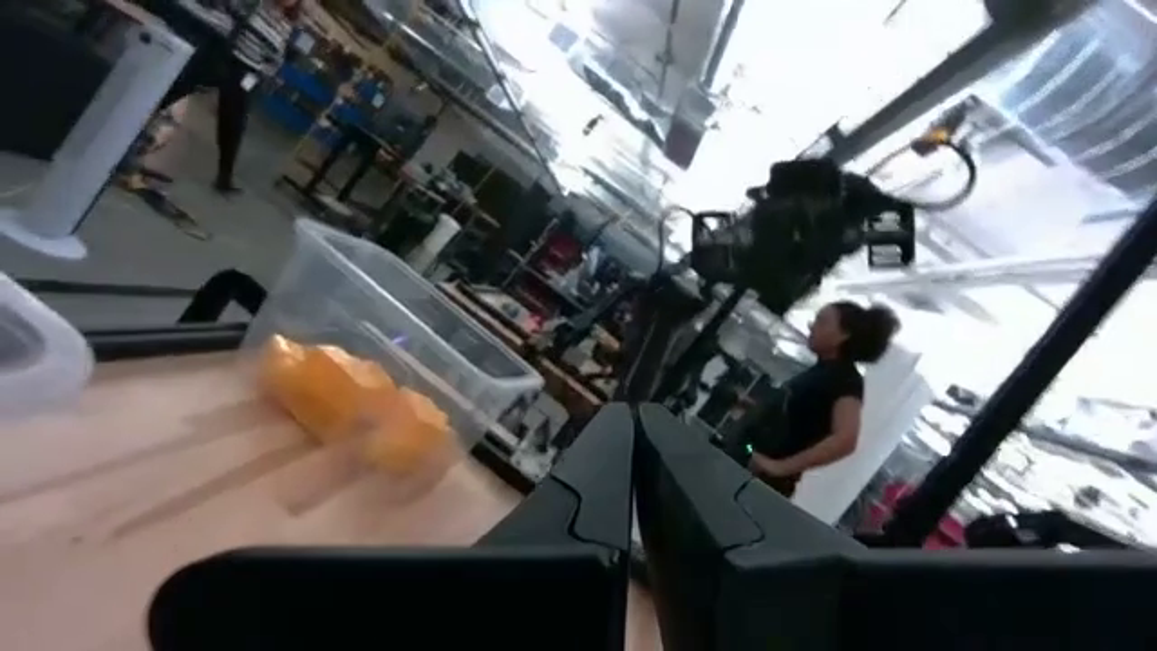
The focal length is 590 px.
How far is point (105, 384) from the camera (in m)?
0.407
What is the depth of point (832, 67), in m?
3.434
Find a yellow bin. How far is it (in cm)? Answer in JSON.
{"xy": [389, 326], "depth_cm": 50.5}
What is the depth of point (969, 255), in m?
4.036
